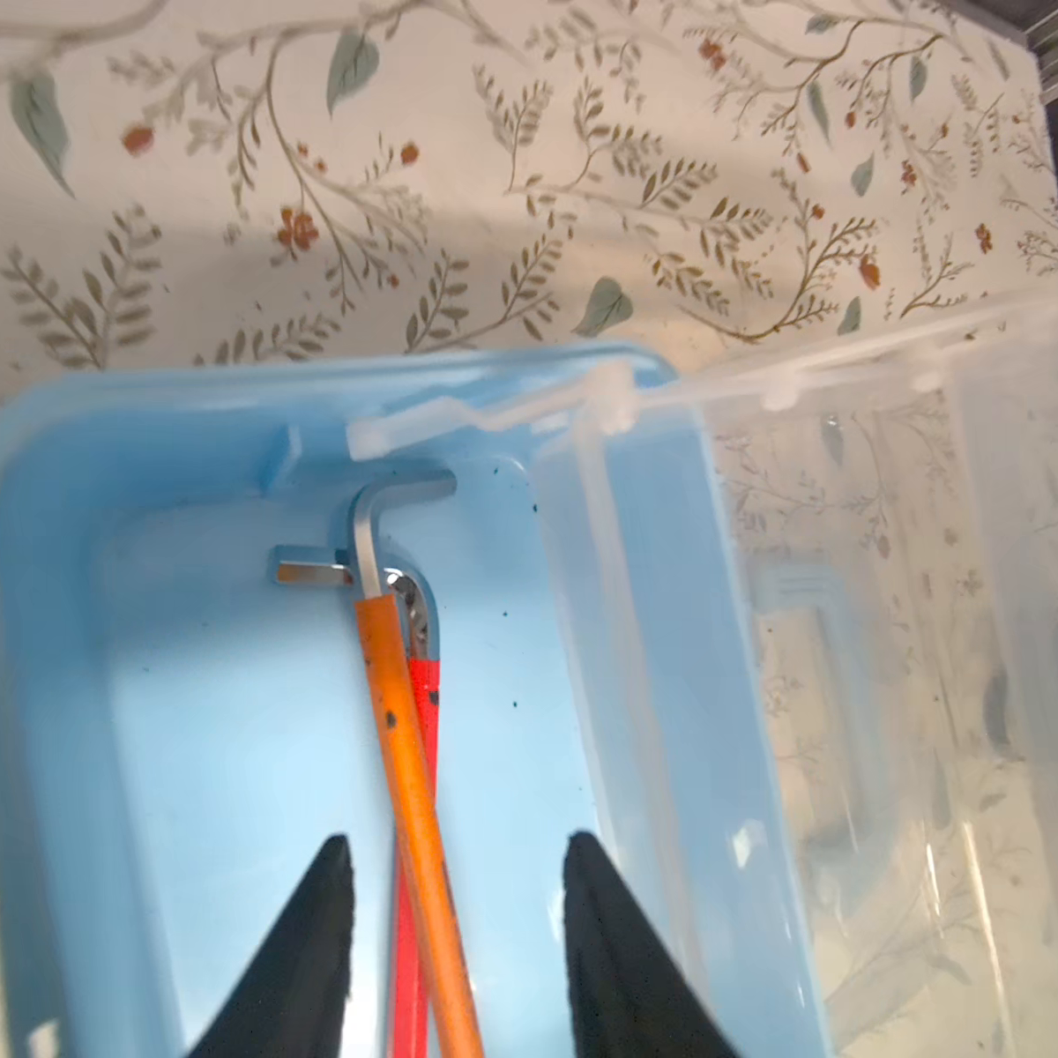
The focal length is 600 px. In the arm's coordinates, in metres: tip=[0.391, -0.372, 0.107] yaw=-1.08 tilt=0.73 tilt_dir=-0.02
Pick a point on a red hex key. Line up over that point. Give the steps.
Red hex key: at (421, 697)
Going straight down, the gripper lands at: (331, 764)
Gap right in the image ≈ 0.024 m
Gap up in the image ≈ 0.018 m
Image right, in the arm's axes = (cos(yaw), sin(yaw)) = (cos(-1.08), sin(-1.08)) = (0.471, -0.882)
Image up, in the arm's axes = (-sin(yaw), cos(yaw)) = (0.882, 0.471)
Move = gap right × image right + gap up × image up = 0.024 × (0.471, -0.882) + 0.018 × (0.882, 0.471) = (0.027, -0.013) m
Target = tip + move = (0.391, -0.372) + (0.027, -0.013) = (0.418, -0.385) m
Length of the move = √(0.027² + (-0.013)²) = 0.030 m
Already lined up (within 0.02 m)? 0.030 ≥ 0.02, so no
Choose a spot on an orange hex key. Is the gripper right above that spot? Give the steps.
Orange hex key: at (406, 761)
Going straight down, the gripper lands at: (331, 764)
Gap right in the image ≈ 0.017 m
Gap up in the image ≈ 0.004 m
Image right, in the arm's axes = (cos(yaw), sin(yaw)) = (cos(-1.08), sin(-1.08)) = (0.471, -0.882)
Image up, in the arm's axes = (-sin(yaw), cos(yaw)) = (0.882, 0.471)
Move = gap right × image right + gap up × image up = 0.017 × (0.471, -0.882) + 0.004 × (0.882, 0.471) = (0.012, -0.013) m
Target = tip + move = (0.391, -0.372) + (0.012, -0.013) = (0.403, -0.385) m
Length of the move = √(0.012² + (-0.013)²) = 0.018 m
Lined up (within 0.02 m)? 0.018 < 0.02, so yes
